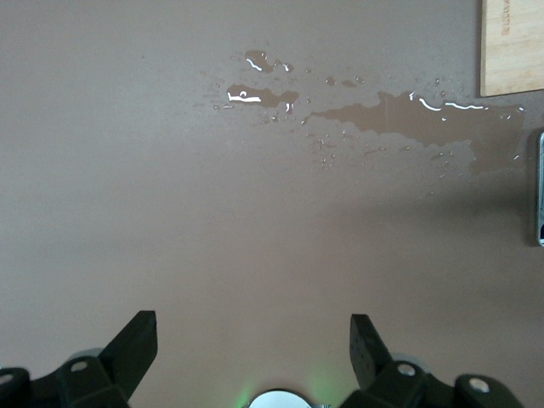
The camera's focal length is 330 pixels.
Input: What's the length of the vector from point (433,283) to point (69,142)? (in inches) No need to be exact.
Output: 29
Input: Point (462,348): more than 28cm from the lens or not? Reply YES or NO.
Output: YES
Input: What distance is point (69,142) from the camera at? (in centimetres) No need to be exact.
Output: 61
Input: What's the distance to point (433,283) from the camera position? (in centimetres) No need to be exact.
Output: 61
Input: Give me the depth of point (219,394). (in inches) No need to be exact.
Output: 28
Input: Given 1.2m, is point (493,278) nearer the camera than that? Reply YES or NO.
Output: YES
